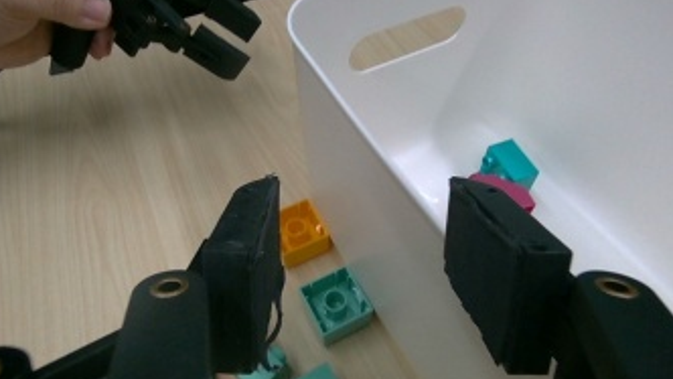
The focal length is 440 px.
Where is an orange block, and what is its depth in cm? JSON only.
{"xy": [303, 232], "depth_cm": 27.6}
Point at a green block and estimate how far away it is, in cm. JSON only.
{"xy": [337, 305], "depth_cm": 25.6}
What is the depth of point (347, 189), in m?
0.201
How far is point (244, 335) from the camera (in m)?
0.073
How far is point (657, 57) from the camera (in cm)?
22.7
